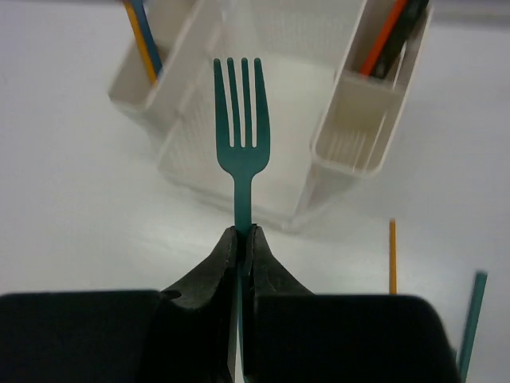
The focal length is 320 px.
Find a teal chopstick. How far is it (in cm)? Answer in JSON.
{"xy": [480, 278], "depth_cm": 28.6}
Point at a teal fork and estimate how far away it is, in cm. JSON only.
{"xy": [245, 161], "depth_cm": 13.8}
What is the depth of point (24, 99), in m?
0.424
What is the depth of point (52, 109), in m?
0.413
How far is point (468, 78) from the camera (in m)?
0.341
